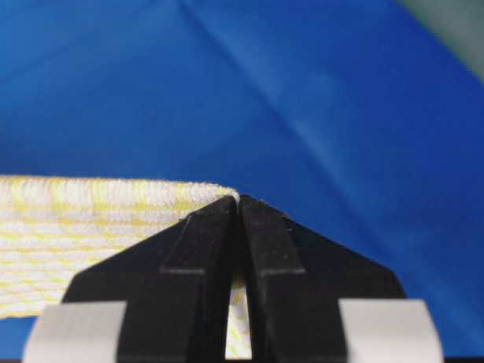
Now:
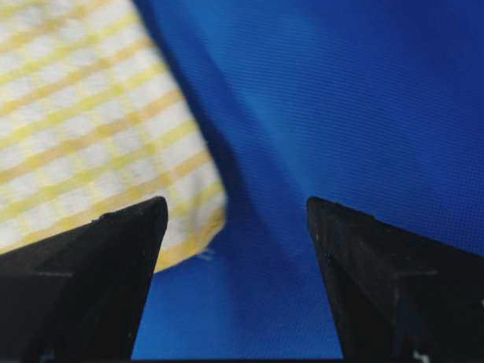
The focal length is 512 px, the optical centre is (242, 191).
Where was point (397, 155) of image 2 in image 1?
[398, 147]
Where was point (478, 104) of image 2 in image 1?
[448, 113]
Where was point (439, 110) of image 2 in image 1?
[423, 119]
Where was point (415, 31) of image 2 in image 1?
[403, 76]
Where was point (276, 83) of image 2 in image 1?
[316, 113]
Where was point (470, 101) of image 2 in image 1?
[442, 112]
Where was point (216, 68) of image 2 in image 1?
[277, 109]
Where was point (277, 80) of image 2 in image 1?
[316, 112]
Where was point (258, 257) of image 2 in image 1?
[312, 214]
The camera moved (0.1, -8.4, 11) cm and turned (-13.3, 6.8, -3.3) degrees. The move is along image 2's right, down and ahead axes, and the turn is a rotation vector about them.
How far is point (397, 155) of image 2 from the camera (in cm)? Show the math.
Same point in image 1: (398, 147)
Lens distortion: small
With the camera's turn undone = (398, 147) rotated by (13.3, -6.8, 3.3) degrees = (345, 33)
Disparity in y = 33 - 155 = -122 px
Pixels from centre = 33 - 191 = -158 px
Depth = (focal length * move down - pixels from centre * move ahead) / disparity = (512 * (-8.4) - (-158) * 11) / (-122) = (-4300.8 - (-1738)) / (-122) = -2562.8 / (-122) = 21.0 cm
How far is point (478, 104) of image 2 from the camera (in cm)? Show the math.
Same point in image 1: (448, 113)
Lens distortion: small
With the camera's turn undone = (448, 113) rotated by (13.3, -6.8, 3.3) degrees = (398, 1)
Disparity in y = 1 - 104 = -103 px
Pixels from centre = 1 - 191 = -190 px
Depth = (focal length * move down - pixels from centre * move ahead) / disparity = (512 * (-8.4) - (-190) * 11) / (-103) = (-4300.8 - (-2090)) / (-103) = -2210.8 / (-103) = 21.5 cm
